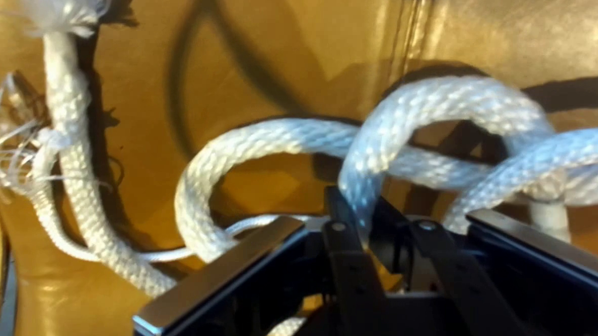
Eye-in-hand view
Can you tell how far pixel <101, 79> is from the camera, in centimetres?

~17.2 cm

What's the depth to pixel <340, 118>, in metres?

~0.173 m

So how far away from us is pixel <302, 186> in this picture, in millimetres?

~190 mm

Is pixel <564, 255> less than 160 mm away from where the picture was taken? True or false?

True

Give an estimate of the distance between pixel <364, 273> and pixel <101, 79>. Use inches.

~5.9 in

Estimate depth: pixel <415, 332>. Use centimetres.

~8.2 cm

